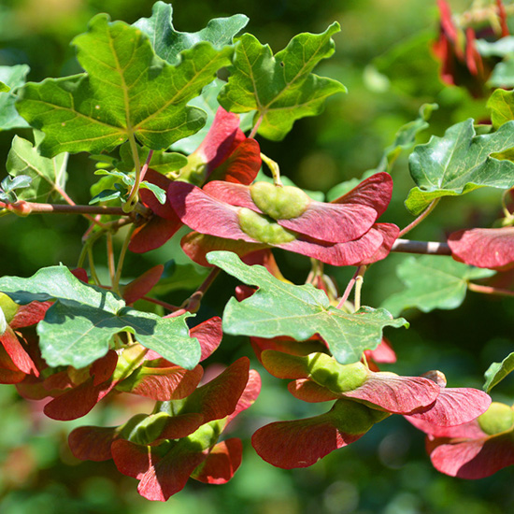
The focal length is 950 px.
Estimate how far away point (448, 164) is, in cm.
22.5
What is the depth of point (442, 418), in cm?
19.3
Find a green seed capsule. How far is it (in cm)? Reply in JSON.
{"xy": [279, 200], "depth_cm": 21.2}
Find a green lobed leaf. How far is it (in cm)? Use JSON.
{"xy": [120, 92], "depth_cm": 19.6}
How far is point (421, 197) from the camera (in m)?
0.215
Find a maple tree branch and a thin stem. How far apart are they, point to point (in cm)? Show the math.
Maple tree branch: pixel (421, 247), depth ~ 23.0 cm
Thin stem: pixel (121, 261), depth ~ 22.0 cm
Difference in the image plane ~ 7.1 cm
Depth difference = 23.0 - 22.0 = 1.0 cm
Total distance = sqrt(difference in the image plane**2 + depth difference**2) = sqrt(7.1**2 + 1.0**2) = 7.2 cm
